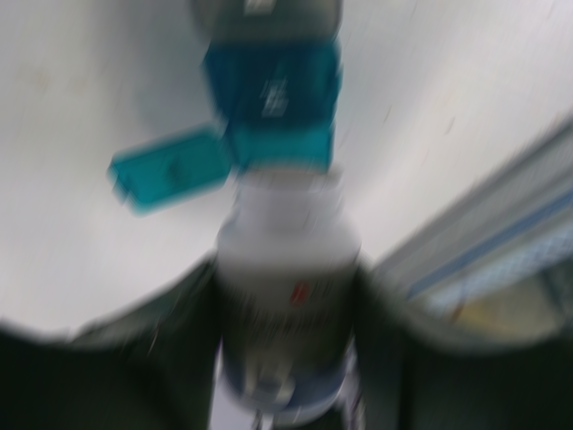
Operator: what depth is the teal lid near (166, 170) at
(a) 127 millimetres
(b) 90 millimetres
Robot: a
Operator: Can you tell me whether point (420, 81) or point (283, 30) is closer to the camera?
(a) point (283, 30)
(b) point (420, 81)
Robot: a
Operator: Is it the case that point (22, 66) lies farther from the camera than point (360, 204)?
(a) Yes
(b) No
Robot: b
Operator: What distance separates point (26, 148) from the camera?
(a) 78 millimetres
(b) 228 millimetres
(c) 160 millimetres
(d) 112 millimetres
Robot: c
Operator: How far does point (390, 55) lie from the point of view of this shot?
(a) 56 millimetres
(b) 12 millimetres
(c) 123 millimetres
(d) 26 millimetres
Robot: c
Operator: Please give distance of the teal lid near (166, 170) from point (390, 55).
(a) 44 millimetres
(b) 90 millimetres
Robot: b
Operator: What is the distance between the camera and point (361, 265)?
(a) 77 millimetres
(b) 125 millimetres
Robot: b
